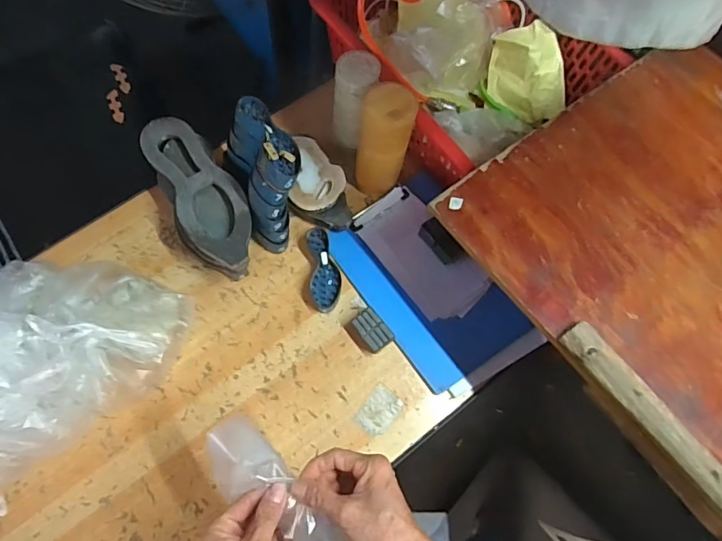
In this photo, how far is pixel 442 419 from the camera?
73.2cm

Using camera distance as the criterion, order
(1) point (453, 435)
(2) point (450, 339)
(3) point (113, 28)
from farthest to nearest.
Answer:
(3) point (113, 28)
(1) point (453, 435)
(2) point (450, 339)

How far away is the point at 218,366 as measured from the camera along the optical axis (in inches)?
29.11

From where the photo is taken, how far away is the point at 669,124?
26.87 inches

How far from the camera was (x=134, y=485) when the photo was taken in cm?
66.8

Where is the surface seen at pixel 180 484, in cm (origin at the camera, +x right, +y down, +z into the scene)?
(-25.8, 30.5, 67.2)

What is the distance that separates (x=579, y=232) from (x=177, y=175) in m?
0.574

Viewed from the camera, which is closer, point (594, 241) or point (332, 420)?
point (594, 241)

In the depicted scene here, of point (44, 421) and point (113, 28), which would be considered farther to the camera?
point (113, 28)

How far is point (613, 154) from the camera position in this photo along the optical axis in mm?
669

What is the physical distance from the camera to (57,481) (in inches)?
26.03

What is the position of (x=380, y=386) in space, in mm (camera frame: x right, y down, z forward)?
(28, 178, 747)

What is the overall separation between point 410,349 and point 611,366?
0.970 ft

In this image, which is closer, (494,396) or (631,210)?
(631,210)

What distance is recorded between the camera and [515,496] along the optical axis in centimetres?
135.7

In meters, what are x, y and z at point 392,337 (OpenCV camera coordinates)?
(0.047, 0.103, 0.748)

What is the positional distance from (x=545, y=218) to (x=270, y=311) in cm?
42.5

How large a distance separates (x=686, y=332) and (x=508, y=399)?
0.915 metres

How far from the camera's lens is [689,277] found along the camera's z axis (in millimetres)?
601

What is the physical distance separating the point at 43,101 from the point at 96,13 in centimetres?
35.3

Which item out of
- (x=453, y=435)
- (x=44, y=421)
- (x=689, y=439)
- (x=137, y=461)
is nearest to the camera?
(x=689, y=439)

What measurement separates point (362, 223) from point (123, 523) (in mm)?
575

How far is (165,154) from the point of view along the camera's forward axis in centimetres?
77.0
